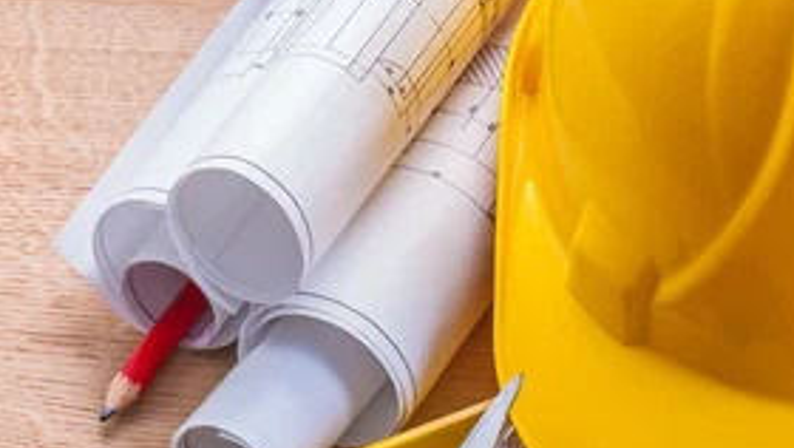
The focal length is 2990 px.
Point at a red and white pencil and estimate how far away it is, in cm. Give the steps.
Location: (154, 353)
Endpoints: (100, 423), (199, 290)
Size in the image = √((199 - 100)² + (423 - 290)²) = 166 px
Physical size ≈ 4.8 cm
Distance from the camera = focal length × physical size / size in the image = 2990 × 4.8 / 166 = 86.5 cm
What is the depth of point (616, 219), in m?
0.796
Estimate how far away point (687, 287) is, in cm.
78.5
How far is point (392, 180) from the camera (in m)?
0.885
